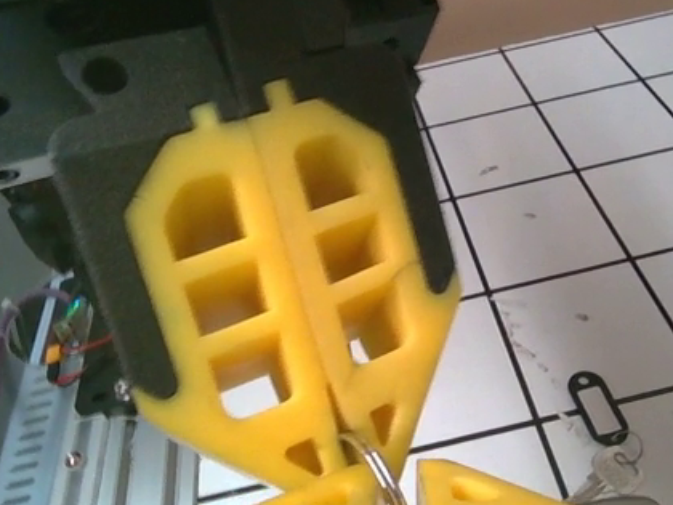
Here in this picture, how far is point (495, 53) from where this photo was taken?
2.058ft

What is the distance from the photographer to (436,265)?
97 mm

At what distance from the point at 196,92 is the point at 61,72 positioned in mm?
25

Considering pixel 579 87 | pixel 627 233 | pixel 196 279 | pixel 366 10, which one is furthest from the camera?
pixel 579 87

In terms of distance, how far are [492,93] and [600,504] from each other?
0.385m

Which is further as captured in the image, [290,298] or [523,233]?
[523,233]

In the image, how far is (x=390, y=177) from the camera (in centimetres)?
9.6

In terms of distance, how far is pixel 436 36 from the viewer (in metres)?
0.687

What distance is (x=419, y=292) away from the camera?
96 mm

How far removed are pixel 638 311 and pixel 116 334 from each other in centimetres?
37.2

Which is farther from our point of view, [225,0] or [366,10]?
[366,10]

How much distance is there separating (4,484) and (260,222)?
1.281 feet

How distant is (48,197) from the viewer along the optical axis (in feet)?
1.177

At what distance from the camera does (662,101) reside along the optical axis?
524mm

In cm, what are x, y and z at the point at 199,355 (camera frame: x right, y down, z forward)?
(-1.9, 1.4, 8.8)

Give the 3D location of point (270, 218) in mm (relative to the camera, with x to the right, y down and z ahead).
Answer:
(-9, -5, 91)

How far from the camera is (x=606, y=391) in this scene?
13.82 inches

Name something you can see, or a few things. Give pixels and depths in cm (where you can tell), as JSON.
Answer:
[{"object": "keyring", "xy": [383, 476]}, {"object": "keys", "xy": [612, 462], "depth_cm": 32.4}]
